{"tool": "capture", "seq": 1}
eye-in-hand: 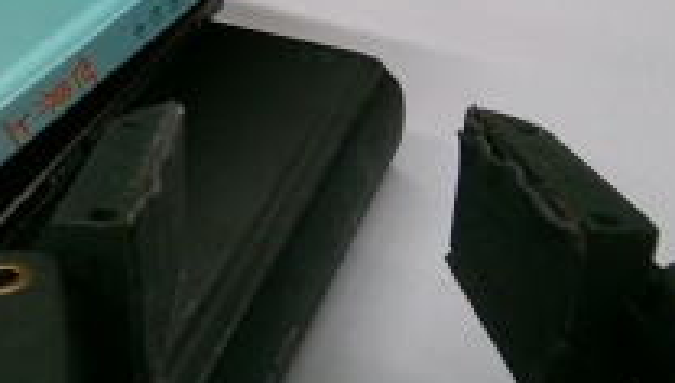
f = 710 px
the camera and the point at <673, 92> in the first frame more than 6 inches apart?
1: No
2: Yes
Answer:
2
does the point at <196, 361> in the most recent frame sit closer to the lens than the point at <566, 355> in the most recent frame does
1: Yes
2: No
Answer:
2
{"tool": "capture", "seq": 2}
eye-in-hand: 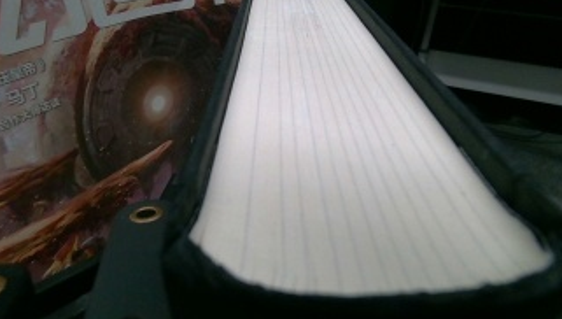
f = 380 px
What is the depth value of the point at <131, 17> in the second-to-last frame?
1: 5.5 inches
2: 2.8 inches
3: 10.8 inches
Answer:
1
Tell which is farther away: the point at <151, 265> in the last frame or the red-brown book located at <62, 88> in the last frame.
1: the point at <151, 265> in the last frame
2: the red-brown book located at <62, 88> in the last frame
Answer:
2
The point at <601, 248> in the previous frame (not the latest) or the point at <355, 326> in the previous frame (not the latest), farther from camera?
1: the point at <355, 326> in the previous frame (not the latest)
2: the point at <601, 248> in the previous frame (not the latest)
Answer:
1
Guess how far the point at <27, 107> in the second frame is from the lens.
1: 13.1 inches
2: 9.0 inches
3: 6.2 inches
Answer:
3
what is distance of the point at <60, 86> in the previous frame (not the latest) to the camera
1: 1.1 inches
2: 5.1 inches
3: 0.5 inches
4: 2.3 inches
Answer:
2
